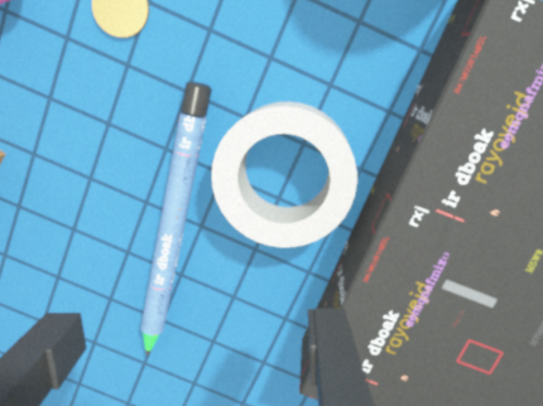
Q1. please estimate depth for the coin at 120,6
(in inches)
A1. Its depth is about 6.4 inches.

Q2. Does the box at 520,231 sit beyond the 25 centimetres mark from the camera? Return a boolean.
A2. False

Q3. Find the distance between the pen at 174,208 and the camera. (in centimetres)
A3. It's about 17.5 centimetres away.

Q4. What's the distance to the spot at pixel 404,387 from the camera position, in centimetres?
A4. 16.0 centimetres or so.

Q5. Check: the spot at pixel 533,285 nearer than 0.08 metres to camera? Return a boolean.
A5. False

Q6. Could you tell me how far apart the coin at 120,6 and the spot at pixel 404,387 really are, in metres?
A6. Just about 0.165 metres.

